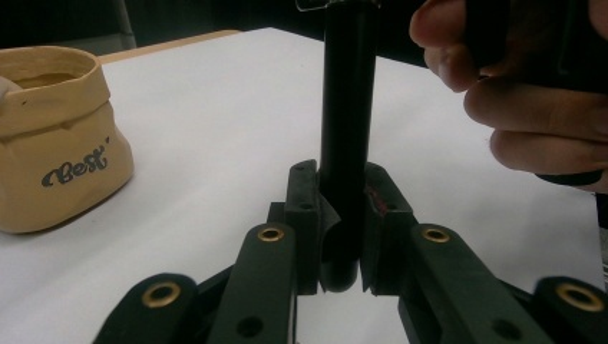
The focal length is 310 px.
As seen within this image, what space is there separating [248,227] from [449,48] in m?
0.14

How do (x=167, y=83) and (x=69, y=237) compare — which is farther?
(x=167, y=83)

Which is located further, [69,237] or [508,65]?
[69,237]

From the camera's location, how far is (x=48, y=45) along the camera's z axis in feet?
4.39

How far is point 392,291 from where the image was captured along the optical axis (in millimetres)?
77

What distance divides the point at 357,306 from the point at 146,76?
339 millimetres

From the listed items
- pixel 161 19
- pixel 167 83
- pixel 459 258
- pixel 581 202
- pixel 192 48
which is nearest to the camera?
pixel 459 258

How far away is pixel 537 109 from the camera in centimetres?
11.6

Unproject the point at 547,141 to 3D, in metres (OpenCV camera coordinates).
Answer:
(0.093, -0.012, 0.119)

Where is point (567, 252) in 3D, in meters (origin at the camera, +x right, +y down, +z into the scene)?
(0.162, 0.049, 0.190)

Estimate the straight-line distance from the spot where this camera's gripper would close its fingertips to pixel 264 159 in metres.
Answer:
0.14

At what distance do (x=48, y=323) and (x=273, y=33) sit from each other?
20.42 inches

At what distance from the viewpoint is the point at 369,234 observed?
82 mm

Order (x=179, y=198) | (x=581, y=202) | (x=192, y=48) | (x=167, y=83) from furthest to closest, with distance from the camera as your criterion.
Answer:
(x=192, y=48) → (x=167, y=83) → (x=581, y=202) → (x=179, y=198)

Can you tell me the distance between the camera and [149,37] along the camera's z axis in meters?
1.75

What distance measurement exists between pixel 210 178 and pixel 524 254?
20.7 cm

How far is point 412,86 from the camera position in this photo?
38.8 centimetres

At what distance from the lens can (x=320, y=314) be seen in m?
0.15

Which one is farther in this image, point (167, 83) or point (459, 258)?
point (167, 83)

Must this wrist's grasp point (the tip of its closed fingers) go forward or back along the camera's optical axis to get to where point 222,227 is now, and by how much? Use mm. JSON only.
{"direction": "forward", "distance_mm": 72}

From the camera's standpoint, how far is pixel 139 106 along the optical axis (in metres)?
0.30

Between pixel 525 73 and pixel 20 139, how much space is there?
226 mm

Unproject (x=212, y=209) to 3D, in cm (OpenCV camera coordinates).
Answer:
(-5.8, 2.3, 19.5)

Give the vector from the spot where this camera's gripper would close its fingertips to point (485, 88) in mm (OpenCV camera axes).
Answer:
(65, -43, 15)

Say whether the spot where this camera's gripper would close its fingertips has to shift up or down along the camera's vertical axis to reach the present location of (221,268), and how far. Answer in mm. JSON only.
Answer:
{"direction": "down", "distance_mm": 43}

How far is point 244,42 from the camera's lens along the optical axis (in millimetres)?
492

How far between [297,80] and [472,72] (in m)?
0.27
